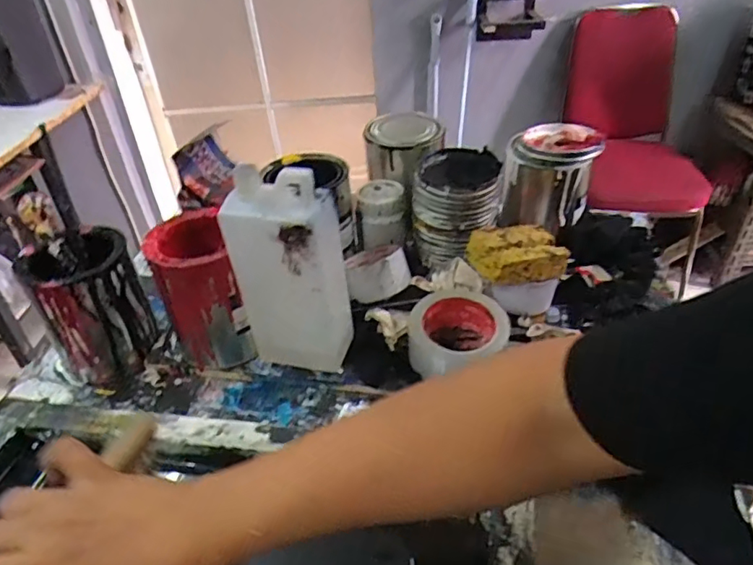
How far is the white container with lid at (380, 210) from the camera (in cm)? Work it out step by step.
Edges: (380, 179), (380, 247)
True span: about 8.9 cm
Span in the image = 247 - 179 = 68 px
Focal length: about 550 px
Depth = focal length * true span / span in the image = 550 * 8.9 / 68 = 72.0 cm
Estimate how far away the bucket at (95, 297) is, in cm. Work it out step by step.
Edges: (60, 235), (127, 378)
True span: about 17.5 cm
Span in the image = sqrt((127 - 60)^2 + (378 - 235)^2) = 158 px
Depth = focal length * true span / span in the image = 550 * 17.5 / 158 = 60.9 cm
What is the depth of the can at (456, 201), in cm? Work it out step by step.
Edges: (441, 149), (441, 268)
True span: about 15.1 cm
Span in the image = 268 - 149 = 119 px
Depth = focal length * true span / span in the image = 550 * 15.1 / 119 = 69.8 cm
